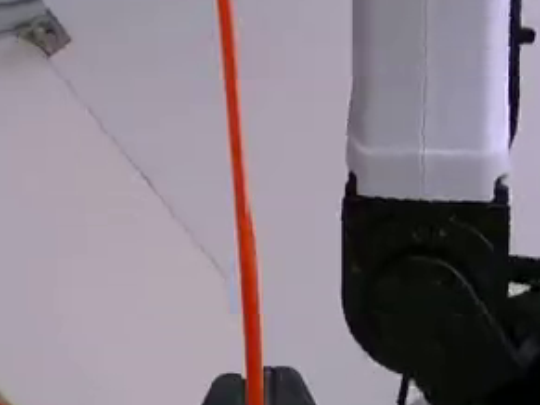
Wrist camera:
Quick one: depth of the point at 195,26? Report lengths in millimeters.
~800 millimeters.
Report the depth value at the point at 362,45. Report lengths in millimeters.
~255 millimeters.
Does the point at 314,156 fall at a range of less than 400 millimeters from the camera? (yes/no)
No.
